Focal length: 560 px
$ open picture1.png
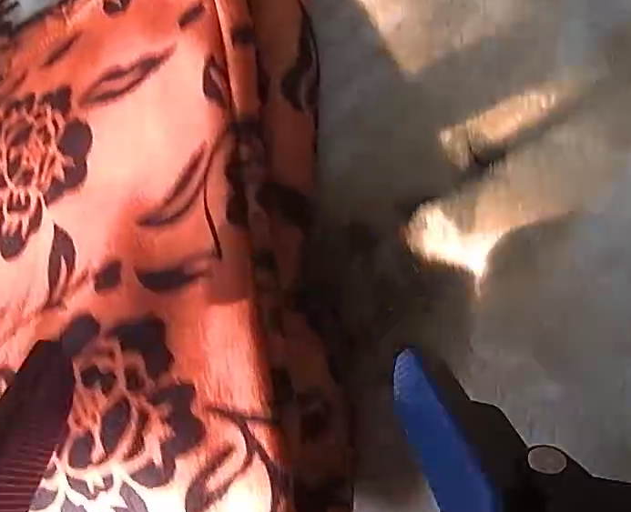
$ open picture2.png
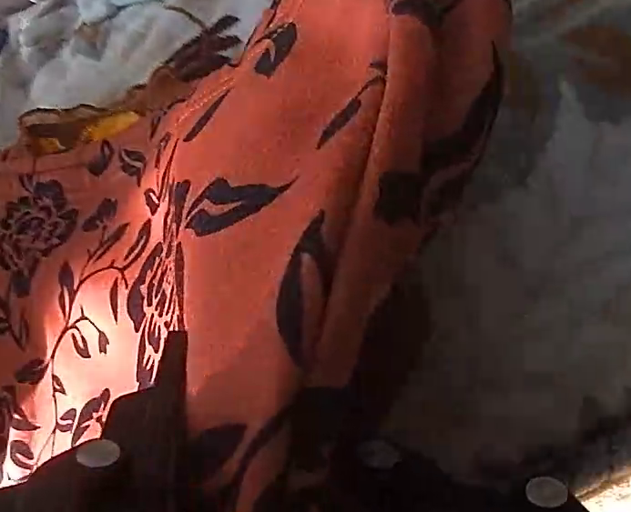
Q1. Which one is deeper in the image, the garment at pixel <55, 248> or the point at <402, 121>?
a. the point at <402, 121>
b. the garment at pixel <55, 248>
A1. b. the garment at pixel <55, 248>

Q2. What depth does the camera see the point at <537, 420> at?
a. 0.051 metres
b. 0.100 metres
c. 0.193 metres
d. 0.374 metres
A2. c. 0.193 metres

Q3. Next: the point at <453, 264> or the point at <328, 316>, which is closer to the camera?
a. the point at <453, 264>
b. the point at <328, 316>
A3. b. the point at <328, 316>

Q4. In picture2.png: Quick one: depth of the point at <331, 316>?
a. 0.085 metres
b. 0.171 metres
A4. a. 0.085 metres

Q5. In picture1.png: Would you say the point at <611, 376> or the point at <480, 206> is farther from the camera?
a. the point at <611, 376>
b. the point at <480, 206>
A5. b. the point at <480, 206>

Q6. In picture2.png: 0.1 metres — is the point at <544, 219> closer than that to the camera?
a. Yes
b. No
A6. b. No

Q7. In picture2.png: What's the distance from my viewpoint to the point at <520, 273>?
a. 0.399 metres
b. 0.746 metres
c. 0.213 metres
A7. c. 0.213 metres

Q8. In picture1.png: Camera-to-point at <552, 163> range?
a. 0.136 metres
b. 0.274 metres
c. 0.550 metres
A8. a. 0.136 metres

